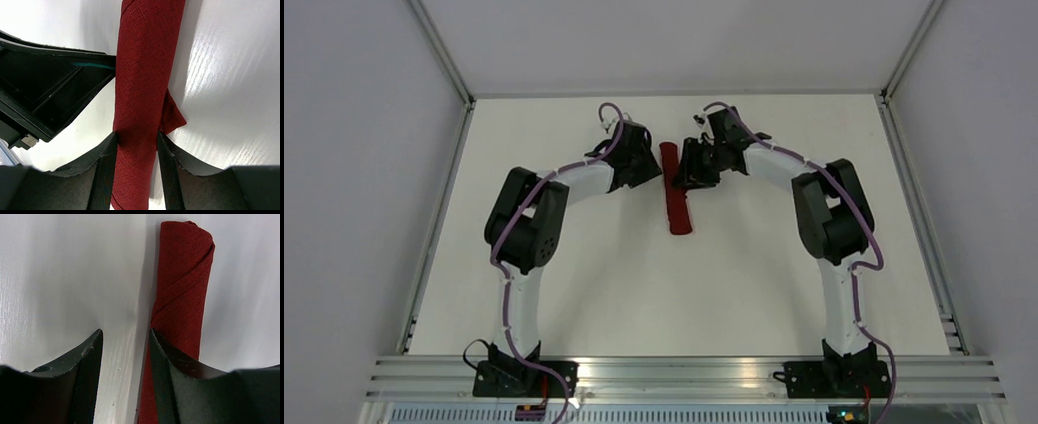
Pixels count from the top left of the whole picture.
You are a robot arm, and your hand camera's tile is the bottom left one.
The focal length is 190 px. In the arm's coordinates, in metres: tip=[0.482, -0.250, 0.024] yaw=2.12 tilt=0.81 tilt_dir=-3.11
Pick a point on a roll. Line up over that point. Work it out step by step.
Roll: pixel (185, 272)
Where the gripper would land: (119, 327)
Offset right in the image ≈ 0.039 m
Offset up in the image ≈ 0.044 m
Image right, in the arm's axes = (cos(yaw), sin(yaw)) = (cos(2.12), sin(2.12)) = (-0.522, 0.853)
Image up, in the arm's axes = (-sin(yaw), cos(yaw)) = (-0.853, -0.522)
Move = offset right × image right + offset up × image up = 0.039 × (-0.522, 0.853) + 0.044 × (-0.853, -0.522) = (-0.058, 0.010) m
Goal = tip + move = (0.482, -0.250) + (-0.058, 0.010) = (0.424, -0.240) m
Length of the move = √((-0.058)² + 0.010²) = 0.059 m
Already lined up (within 0.02 m)? 0.059 ≥ 0.02, so no
